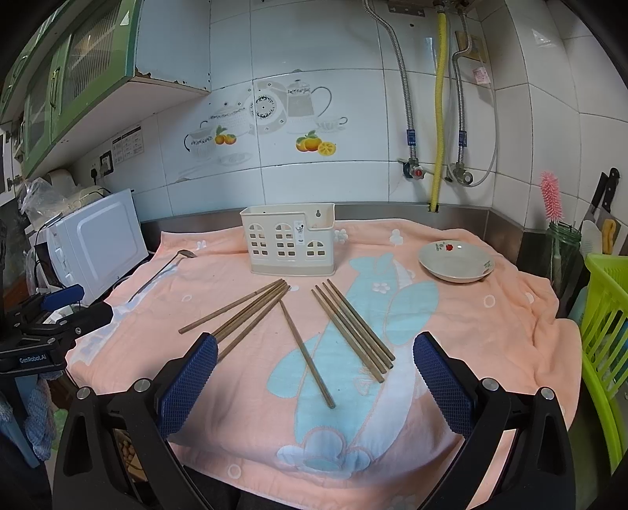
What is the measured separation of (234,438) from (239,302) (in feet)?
0.883

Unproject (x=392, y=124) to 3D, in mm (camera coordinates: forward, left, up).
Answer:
(497, -194, 348)

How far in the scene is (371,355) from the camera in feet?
1.020

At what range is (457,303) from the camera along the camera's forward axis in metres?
0.382

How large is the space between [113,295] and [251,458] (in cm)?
56.9

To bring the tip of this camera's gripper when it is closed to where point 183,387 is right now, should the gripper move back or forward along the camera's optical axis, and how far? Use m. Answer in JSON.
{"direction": "back", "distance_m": 0.058}

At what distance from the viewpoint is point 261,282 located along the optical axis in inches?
20.06

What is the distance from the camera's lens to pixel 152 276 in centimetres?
53.3

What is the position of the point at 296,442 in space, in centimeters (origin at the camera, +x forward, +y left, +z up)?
(21.1, 1.8, -19.1)

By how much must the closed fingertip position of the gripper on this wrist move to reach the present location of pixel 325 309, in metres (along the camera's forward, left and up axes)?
(0.285, -0.020, -0.037)

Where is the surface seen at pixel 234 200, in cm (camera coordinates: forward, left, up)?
(64.2, 22.4, 18.7)

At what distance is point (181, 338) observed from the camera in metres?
0.358

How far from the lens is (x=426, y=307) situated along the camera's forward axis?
1.274 feet

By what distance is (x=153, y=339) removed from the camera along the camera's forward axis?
1.157ft

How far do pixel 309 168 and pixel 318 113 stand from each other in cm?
14.6

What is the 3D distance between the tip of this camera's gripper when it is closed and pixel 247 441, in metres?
0.194

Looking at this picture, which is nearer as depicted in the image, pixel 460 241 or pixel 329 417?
pixel 329 417

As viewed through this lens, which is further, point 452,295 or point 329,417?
point 452,295

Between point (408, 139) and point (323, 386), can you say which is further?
point (408, 139)

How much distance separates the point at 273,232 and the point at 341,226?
201 mm

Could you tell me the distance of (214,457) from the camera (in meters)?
0.194

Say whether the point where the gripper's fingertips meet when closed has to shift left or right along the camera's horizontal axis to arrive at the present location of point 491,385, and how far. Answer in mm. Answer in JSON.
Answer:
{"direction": "right", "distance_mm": 62}

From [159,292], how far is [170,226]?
29.2 cm

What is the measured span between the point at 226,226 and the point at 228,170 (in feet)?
0.523

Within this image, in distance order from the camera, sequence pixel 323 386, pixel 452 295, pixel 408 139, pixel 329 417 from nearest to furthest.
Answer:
pixel 329 417
pixel 323 386
pixel 452 295
pixel 408 139

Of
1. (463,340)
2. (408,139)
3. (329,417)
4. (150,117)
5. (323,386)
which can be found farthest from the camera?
(150,117)

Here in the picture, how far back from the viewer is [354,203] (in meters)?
0.601
